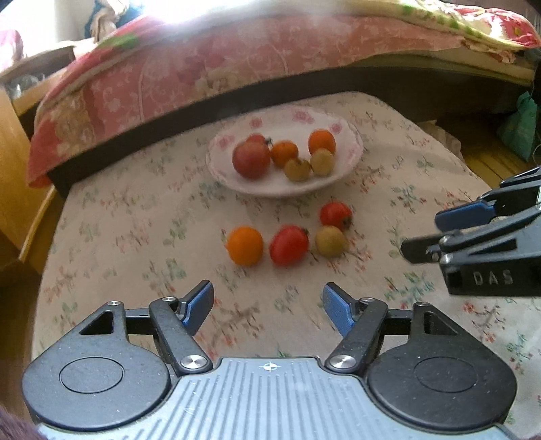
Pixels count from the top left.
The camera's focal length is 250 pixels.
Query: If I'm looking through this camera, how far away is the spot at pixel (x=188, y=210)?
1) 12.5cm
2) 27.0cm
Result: 2) 27.0cm
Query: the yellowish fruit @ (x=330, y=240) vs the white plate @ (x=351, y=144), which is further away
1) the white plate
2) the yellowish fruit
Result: 1) the white plate
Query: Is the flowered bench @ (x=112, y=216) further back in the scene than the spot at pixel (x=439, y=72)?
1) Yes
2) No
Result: 2) No
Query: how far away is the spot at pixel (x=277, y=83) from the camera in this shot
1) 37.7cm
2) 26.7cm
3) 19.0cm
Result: 1) 37.7cm
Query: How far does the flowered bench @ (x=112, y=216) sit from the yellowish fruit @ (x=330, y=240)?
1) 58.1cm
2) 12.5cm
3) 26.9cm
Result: 3) 26.9cm
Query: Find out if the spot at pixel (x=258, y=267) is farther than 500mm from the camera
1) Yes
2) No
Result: 2) No
